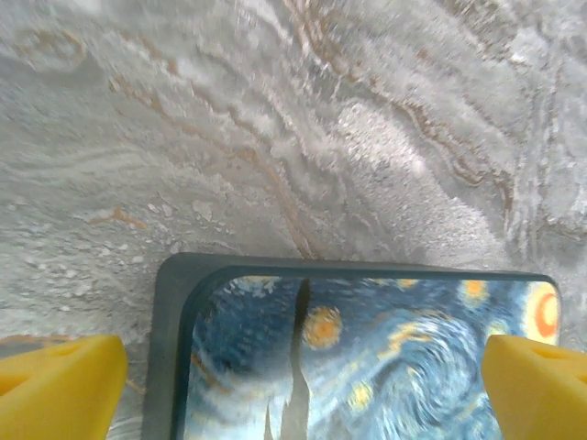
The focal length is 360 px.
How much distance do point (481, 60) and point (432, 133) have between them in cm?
7.7

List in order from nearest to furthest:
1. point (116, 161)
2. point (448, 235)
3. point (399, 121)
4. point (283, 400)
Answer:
point (283, 400) < point (116, 161) < point (399, 121) < point (448, 235)

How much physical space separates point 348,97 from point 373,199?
0.060 meters

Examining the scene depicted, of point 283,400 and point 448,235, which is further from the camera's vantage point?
point 448,235

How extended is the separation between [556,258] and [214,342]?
0.324 m

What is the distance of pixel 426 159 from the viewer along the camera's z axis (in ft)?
0.760

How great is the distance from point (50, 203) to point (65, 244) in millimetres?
16

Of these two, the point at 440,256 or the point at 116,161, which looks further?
the point at 440,256

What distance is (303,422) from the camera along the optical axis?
10.2cm

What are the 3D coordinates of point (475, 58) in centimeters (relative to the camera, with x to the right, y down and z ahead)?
(12.7, -11.6, 25.5)

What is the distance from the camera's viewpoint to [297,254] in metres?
0.187

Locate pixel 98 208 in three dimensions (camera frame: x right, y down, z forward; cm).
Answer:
(-8.0, -0.5, 14.4)

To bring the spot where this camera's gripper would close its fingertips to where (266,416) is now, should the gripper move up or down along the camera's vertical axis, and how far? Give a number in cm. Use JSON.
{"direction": "down", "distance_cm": 1.8}

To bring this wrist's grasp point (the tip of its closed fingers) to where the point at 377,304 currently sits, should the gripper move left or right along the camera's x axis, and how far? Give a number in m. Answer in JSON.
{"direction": "right", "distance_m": 0.024}

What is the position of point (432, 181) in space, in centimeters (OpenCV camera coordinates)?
(8.8, -2.6, 23.4)

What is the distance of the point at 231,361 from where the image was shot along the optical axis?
0.092m

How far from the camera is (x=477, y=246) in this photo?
10.05 inches

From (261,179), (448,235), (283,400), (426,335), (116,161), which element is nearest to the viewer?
(283,400)

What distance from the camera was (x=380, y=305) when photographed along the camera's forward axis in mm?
115

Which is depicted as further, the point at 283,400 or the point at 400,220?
the point at 400,220

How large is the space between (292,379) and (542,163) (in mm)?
297

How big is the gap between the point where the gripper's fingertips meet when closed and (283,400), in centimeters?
1.7

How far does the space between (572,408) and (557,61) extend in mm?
343

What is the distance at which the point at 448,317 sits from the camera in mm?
131

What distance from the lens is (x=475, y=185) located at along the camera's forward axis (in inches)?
10.03

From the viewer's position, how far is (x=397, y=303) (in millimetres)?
119

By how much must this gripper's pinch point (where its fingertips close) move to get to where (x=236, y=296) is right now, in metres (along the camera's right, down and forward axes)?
(-0.017, -0.015, 0.000)
